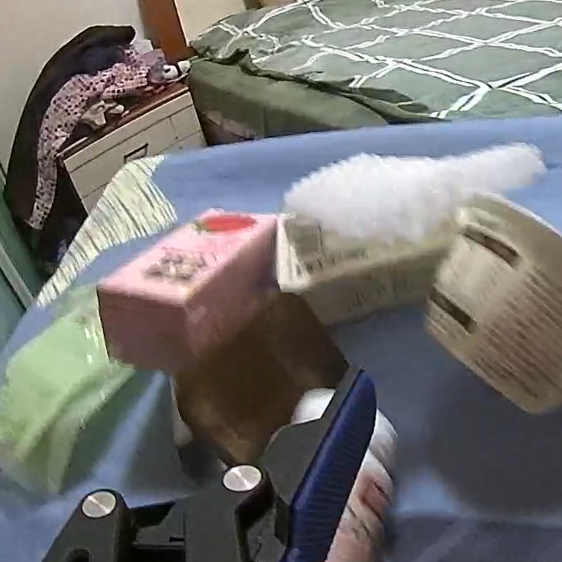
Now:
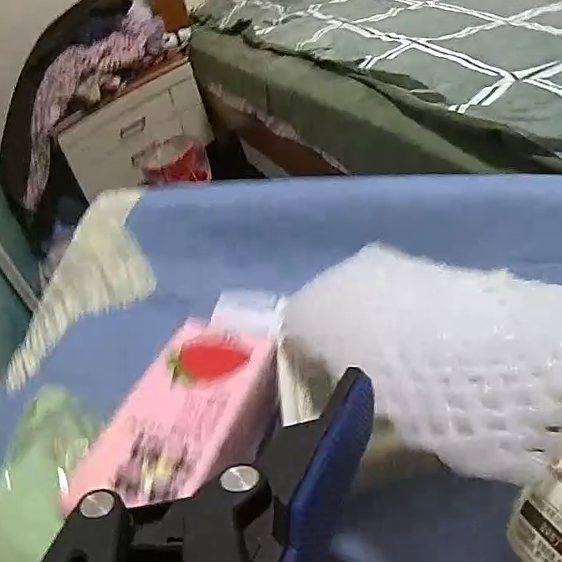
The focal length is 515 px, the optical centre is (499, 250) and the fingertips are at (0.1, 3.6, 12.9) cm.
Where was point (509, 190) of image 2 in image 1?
[461, 128]
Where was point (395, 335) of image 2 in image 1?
[365, 209]
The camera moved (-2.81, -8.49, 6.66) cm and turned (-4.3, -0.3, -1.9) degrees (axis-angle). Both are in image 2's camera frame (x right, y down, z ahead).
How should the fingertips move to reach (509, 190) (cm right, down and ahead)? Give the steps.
In image 1: (461, 128)
Lens distortion: small
Corrected for the turn = (461, 128) rotated by (4.3, 0.3, 1.9) degrees = (468, 85)
Shift in y = 85 − 190 = -105 px
Pixels from centre = 85 − 250 = -165 px
Depth = (focal length × move down − pixels from centre × move ahead) ÷ shift = (515 × (-8.49) − (-165) × 6.66) ÷ (-105) = (-4372.35 − (-1098.9)) ÷ (-105) = -3273.45 ÷ (-105) = 31.2 cm
Right of the camera = (x − centre x) × depth ÷ focal length = (509 − 499) × 31.2 ÷ 515 = 0.6 cm
Down from the camera = (y − centre y) × depth ÷ focal length = (190 − 250) × 31.2 ÷ 515 = -3.6 cm
From the fingertips = (right, down, depth) − fingertips = (0.6, -3.6, 31.2) − (0.1, 3.6, 12.9) = (0.5, -7.2, 18.3) cm
If I closed now, would that point be between the fingertips? no
